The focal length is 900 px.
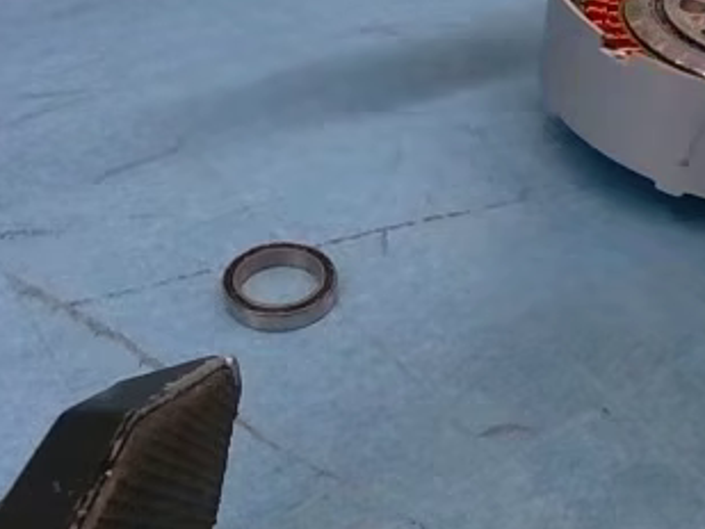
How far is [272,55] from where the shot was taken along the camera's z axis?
0.257 m

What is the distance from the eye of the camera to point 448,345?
16.5cm

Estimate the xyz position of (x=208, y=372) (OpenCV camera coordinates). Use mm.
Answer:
(-15, 12, 98)

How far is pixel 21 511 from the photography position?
0.071 meters

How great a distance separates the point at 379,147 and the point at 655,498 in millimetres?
112

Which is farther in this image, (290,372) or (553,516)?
(290,372)

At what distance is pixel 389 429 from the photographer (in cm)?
15.0

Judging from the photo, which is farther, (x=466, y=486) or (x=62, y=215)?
(x=62, y=215)

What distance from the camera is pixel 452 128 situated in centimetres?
22.5

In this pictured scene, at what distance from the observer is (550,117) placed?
22.8 centimetres

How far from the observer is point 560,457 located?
5.69 inches

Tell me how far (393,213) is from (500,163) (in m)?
0.033

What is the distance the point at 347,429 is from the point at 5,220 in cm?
9.4

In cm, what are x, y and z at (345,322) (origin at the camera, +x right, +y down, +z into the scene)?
(-0.1, 1.1, 17.1)

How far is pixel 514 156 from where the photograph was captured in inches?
8.44

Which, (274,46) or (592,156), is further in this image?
(274,46)

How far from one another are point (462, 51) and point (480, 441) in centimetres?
14.2
